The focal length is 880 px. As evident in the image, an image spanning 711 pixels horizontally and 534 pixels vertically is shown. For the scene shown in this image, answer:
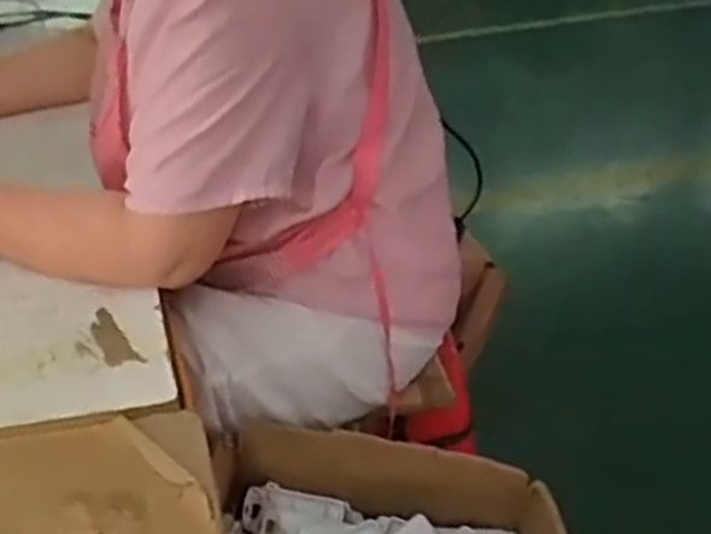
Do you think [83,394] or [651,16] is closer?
[83,394]

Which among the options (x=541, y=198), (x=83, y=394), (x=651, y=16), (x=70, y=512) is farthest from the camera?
(x=651, y=16)

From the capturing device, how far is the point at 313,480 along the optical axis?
81.5cm

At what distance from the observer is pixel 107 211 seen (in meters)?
0.685

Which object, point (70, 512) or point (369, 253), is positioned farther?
point (369, 253)

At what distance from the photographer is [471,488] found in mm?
802

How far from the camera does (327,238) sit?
2.552 feet

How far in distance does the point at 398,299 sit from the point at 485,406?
0.890 m

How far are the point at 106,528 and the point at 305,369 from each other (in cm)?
30.4

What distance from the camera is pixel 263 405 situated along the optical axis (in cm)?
79.8

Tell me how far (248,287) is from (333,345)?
9.5cm

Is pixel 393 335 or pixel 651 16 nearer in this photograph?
pixel 393 335

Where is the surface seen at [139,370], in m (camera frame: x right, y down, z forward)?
(-0.161, 0.077, 0.646)

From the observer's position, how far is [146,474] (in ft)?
1.872

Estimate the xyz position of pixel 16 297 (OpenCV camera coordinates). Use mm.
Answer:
(-277, 25, 699)

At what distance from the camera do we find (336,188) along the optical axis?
76.4 cm

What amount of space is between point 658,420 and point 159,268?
1.240m

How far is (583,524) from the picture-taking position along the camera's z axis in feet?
5.321

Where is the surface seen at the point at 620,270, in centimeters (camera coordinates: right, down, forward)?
(57.4, 0.9, 200.3)

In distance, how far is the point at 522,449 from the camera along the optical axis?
1.661 metres

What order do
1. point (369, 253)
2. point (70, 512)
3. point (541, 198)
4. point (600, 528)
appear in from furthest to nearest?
point (541, 198), point (600, 528), point (369, 253), point (70, 512)

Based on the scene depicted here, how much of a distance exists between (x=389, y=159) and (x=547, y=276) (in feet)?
3.968

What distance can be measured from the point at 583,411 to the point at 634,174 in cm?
60.7
